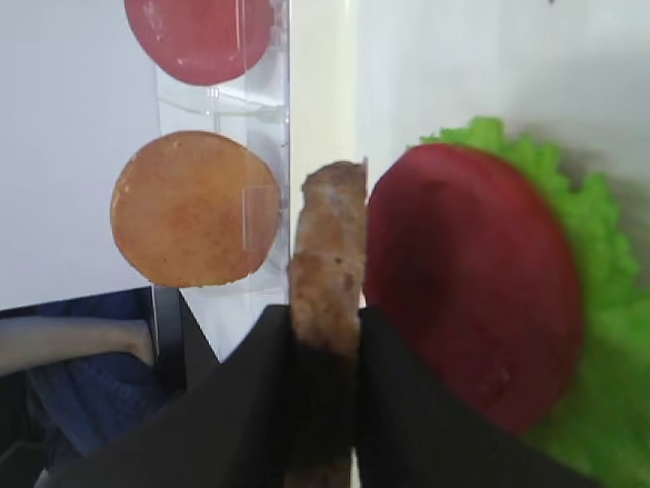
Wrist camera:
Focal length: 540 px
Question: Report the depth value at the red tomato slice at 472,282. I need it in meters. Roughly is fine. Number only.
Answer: 0.14

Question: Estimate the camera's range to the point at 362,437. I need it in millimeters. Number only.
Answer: 101

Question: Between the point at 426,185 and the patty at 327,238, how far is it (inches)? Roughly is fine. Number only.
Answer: 2

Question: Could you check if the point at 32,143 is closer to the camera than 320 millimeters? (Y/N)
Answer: N.

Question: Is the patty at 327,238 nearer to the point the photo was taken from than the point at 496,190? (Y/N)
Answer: Y.

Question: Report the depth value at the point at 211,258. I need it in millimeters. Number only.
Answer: 323

